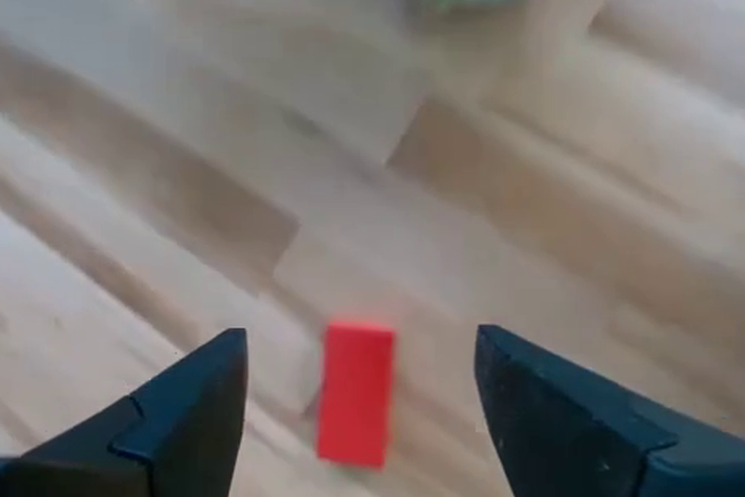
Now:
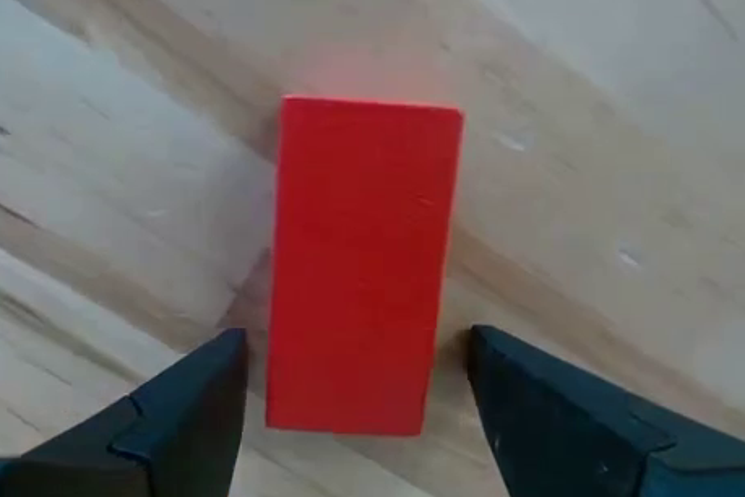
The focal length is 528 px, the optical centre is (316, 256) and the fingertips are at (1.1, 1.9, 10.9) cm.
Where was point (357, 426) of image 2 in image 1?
[355, 460]
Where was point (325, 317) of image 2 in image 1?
[342, 409]
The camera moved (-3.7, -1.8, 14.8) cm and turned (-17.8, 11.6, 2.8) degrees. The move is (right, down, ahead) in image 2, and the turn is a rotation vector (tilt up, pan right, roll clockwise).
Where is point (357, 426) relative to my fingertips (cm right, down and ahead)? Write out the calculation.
Match in image 1: (355, 460)
Lens distortion: small
Corrected for the turn = (355, 460) rotated by (17.8, -11.6, -2.8) degrees = (253, 287)
Shift in y = 287 − 426 = -139 px
Pixels from centre = 287 − 256 = 31 px
Depth = (focal length × move down − pixels from centre × move ahead) / shift = (528 × (-1.8) − 31 × 14.8) / (-139) = (-950.4 − 458.8) / (-139) = -1409.2 / (-139) = 10.1 cm
Right of the camera = (x − centre x) × depth / focal length = (357 − 316) × 10.1 / 528 = 0.8 cm
Down from the camera = (y − centre y) × depth / focal length = (426 − 256) × 10.1 / 528 = 3.3 cm
Offset = (right, down, depth) − fingertips = (0.8, 3.3, 10.1) − (1.1, 1.9, 10.9) = (-0.3, 1.4, -0.8) cm
Is that point where the fingertips would close? maybe
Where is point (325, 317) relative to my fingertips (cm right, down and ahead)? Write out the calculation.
Match in image 1: (342, 409)
Lens distortion: small
Corrected for the turn = (342, 409) rotated by (17.8, -11.6, -2.8) degrees = (238, 242)
Shift in x = 238 − 325 = -87 px
Pixels from centre = 238 − 316 = -78 px
Depth = (focal length × move right − pixels from centre × move ahead) / shift = (528 × (-3.7) − (-78) × 14.8) / (-87) = (-1953.6 − (-1154.4)) / (-87) = -799.2 / (-87) = 9.2 cm
Right of the camera = (x − centre x) × depth / focal length = (325 − 316) × 9.2 / 528 = 0.2 cm
Down from the camera = (y − centre y) × depth / focal length = (317 − 256) × 9.2 / 528 = 1.1 cm
Offset = (right, down, depth) − fingertips = (0.2, 1.1, 9.2) − (1.1, 1.9, 10.9) = (-0.9, -0.8, -1.7) cm
Is that point where the fingertips would close? maybe
